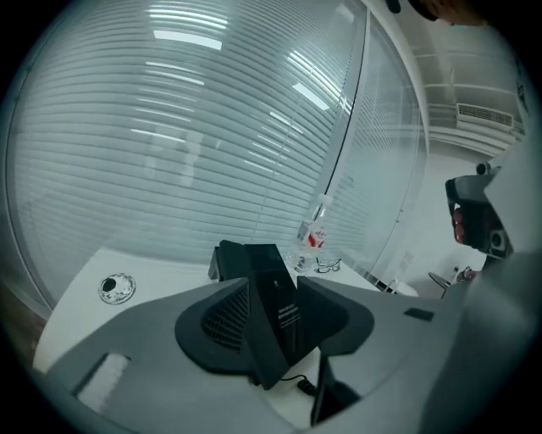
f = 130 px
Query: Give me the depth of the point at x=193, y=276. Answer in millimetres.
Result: It's 232mm away.
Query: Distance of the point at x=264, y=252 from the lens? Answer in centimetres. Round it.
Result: Somewhere near 23cm.
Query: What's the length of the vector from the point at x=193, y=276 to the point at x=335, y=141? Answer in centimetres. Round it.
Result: Looks like 52cm.
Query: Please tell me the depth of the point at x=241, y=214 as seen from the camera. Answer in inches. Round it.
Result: About 12in.
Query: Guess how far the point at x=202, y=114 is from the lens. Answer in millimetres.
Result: I'd say 185mm.
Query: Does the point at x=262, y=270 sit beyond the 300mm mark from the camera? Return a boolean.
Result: false
